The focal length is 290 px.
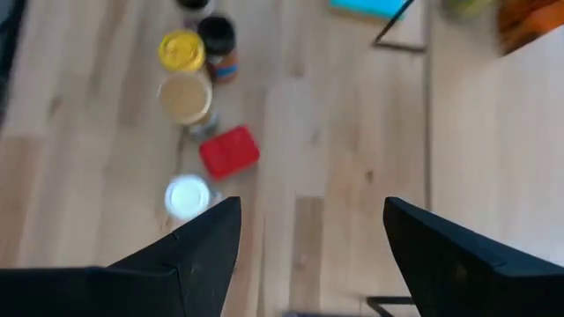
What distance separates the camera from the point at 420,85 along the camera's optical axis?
18.78 inches

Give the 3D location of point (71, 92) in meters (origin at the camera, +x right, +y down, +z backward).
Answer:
(-0.303, -0.094, -0.398)

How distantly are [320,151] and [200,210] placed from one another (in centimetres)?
20.9

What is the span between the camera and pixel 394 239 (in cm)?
9.6

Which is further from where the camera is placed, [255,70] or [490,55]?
[490,55]

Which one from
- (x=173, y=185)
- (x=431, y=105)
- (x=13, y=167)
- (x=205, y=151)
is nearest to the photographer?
(x=173, y=185)

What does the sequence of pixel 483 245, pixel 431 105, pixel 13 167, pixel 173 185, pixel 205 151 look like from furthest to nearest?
pixel 431 105, pixel 13 167, pixel 205 151, pixel 173 185, pixel 483 245

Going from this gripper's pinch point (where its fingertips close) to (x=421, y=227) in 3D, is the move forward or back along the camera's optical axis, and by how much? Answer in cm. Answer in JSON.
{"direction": "back", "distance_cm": 2.9}

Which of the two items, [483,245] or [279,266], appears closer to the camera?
[483,245]

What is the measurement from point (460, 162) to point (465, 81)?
144 millimetres

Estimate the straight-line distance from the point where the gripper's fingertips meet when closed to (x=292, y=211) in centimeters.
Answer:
31.4

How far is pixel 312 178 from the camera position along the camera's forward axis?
42.9 cm

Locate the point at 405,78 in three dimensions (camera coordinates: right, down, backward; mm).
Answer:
(199, -135, -475)

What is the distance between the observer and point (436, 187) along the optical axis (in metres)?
0.46

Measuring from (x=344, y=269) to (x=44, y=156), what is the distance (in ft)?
1.46

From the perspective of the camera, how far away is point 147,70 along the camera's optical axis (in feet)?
1.37

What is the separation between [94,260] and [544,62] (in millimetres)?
804

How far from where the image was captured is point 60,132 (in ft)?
1.27

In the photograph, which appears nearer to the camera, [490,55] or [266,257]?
[266,257]

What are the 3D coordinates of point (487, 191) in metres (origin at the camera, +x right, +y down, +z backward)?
(0.333, 0.053, -0.468)

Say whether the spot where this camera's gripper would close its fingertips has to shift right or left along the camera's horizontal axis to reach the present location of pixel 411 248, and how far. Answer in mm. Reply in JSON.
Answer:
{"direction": "right", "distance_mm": 27}

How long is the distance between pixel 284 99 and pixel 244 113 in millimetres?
64

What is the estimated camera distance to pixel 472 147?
1.558 ft

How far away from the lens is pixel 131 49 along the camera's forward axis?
419 mm

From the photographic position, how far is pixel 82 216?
378 millimetres

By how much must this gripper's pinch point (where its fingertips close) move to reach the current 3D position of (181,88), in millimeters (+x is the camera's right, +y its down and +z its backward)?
(-126, -96, -202)

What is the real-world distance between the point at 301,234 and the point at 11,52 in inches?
18.95
